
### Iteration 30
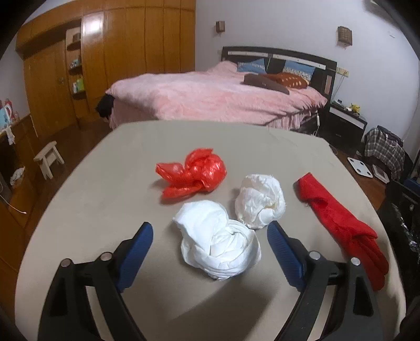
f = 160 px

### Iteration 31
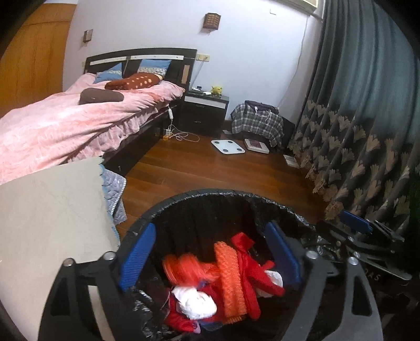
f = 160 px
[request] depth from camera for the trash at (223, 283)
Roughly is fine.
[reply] 9 in
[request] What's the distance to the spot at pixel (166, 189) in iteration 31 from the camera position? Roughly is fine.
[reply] 40 in
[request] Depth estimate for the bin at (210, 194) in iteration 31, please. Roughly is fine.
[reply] 12 in
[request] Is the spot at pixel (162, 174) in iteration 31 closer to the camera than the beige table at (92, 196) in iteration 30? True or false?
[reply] False
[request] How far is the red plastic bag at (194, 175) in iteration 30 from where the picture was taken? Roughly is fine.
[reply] 7 in
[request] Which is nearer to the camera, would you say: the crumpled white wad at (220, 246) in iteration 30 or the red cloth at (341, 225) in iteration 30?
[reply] The crumpled white wad
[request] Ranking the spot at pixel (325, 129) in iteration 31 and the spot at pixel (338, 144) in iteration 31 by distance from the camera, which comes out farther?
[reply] The spot at pixel (325, 129) in iteration 31
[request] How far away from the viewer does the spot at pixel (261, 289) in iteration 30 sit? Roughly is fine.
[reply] 4 in
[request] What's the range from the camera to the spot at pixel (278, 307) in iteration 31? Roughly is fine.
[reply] 8 in
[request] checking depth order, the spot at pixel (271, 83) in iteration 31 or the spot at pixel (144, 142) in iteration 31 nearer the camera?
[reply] The spot at pixel (144, 142) in iteration 31
